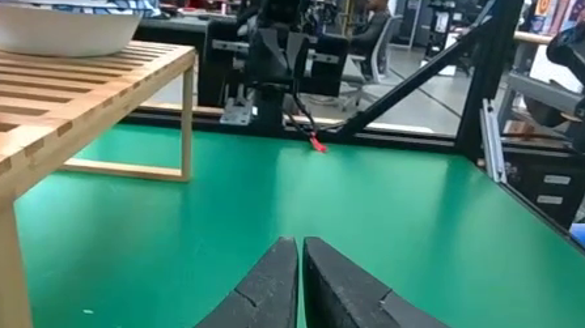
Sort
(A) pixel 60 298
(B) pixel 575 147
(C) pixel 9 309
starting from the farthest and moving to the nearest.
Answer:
(B) pixel 575 147 → (A) pixel 60 298 → (C) pixel 9 309

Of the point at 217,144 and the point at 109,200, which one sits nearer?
the point at 109,200

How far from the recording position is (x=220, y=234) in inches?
17.00

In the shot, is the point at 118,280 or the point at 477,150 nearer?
the point at 118,280

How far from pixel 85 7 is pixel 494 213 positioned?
52.5 centimetres

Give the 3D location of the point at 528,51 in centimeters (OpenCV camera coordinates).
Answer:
(190.1, -90.9, 360.3)

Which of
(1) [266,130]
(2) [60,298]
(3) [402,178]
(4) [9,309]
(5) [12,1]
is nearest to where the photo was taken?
(4) [9,309]

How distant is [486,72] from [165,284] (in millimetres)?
645

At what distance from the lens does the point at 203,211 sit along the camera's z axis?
47.5cm

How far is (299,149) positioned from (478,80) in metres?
0.332

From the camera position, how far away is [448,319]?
357 millimetres

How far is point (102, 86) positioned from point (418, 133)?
2.179 feet

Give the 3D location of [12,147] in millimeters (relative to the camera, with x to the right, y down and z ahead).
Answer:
(-108, -7, 156)

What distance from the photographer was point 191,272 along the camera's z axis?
14.46 inches

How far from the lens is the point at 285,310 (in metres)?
0.066

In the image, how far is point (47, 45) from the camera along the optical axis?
0.316 m

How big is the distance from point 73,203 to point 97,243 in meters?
0.093

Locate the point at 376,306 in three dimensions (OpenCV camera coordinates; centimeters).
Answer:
(1.3, 2.3, 6.9)

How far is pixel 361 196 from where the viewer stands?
1.856ft

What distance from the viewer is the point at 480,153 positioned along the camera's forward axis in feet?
2.514

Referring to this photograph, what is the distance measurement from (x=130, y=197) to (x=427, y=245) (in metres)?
0.338

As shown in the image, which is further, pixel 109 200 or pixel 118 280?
pixel 109 200

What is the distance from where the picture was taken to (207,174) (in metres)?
0.572
